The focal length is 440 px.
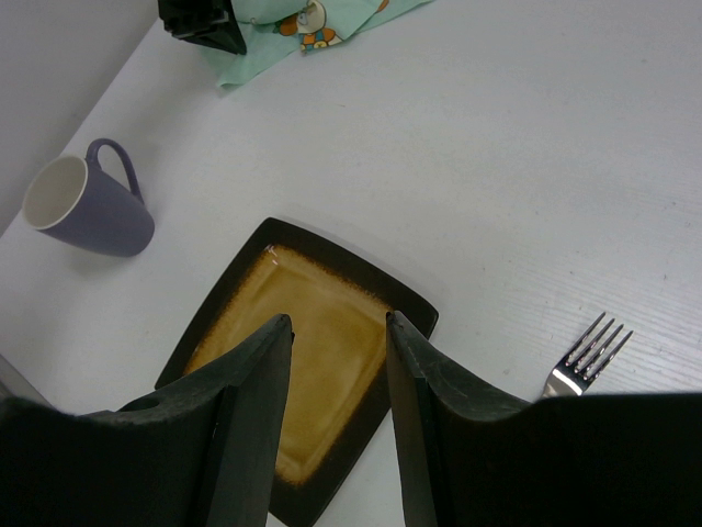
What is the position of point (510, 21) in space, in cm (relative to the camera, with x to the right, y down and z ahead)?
(15.6, -24.3, 42.6)

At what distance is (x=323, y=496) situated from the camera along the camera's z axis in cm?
31.0

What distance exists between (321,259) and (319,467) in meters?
0.166

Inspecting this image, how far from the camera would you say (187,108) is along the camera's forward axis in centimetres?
55.2

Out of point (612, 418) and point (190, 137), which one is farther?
point (190, 137)

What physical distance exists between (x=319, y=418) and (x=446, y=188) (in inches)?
8.73

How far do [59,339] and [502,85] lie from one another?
1.762ft

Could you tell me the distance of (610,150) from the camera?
0.344 m

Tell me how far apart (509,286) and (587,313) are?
57 millimetres

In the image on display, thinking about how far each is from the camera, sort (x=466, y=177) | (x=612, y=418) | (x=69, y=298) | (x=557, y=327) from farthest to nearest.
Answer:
1. (x=69, y=298)
2. (x=466, y=177)
3. (x=557, y=327)
4. (x=612, y=418)

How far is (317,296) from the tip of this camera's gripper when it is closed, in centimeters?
23.3

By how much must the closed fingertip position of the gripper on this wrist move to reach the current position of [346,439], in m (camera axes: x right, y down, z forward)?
(0.000, 0.108, 0.170)

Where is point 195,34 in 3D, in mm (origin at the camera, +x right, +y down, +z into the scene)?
(-172, -254, 469)

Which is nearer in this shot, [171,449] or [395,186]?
[171,449]

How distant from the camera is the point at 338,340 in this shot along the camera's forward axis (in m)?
0.360

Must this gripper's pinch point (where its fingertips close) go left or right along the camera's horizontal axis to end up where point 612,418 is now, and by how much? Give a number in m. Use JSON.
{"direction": "right", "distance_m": 0.025}

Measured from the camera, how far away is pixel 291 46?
524 millimetres

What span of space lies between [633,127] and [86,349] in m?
0.563

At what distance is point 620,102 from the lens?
14.03 inches

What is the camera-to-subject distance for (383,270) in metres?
0.354

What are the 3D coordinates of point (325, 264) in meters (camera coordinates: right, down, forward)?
(-0.024, -0.002, 0.378)

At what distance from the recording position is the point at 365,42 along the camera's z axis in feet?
1.583

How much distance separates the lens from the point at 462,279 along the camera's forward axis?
0.349 meters

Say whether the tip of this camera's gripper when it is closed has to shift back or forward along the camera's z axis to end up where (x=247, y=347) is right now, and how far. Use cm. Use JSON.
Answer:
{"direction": "back", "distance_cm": 3.9}

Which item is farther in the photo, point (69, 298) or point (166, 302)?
point (69, 298)

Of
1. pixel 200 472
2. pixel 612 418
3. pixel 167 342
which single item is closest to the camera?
pixel 612 418

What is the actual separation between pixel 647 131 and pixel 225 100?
44.6cm
